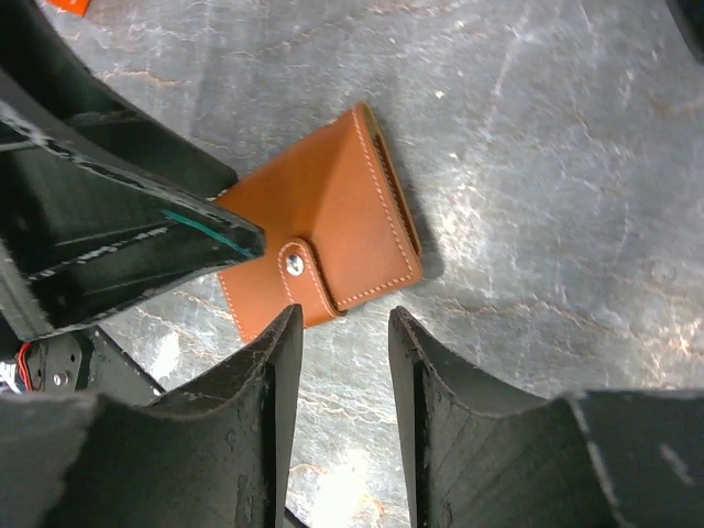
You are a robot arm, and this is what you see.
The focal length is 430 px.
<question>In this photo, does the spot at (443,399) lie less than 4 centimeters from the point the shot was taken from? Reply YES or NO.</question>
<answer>NO</answer>
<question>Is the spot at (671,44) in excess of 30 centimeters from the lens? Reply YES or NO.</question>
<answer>NO</answer>
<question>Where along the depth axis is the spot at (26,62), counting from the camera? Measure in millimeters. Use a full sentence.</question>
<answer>In camera coordinates, the spot at (26,62) has a depth of 174 millimeters.</answer>
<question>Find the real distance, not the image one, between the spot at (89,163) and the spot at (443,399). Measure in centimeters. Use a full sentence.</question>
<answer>In the real scene, the spot at (89,163) and the spot at (443,399) are separated by 12.0 centimeters, point to point.</answer>
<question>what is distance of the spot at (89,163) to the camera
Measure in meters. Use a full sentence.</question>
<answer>The spot at (89,163) has a depth from the camera of 0.126 meters.</answer>
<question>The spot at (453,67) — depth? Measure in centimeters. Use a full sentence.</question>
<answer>The spot at (453,67) has a depth from the camera of 17.2 centimeters.</answer>
